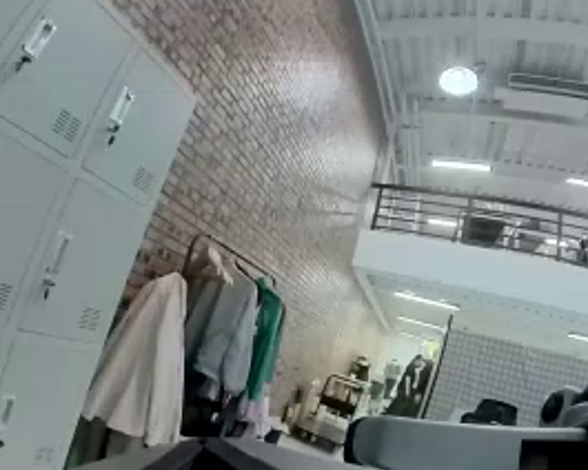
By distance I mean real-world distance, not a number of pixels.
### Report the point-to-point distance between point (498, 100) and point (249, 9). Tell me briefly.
Around 17.9 ft, point to point.

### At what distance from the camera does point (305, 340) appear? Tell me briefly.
Point (305, 340) sits about 13.1 ft away.

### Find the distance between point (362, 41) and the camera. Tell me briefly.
About 15.2 ft.

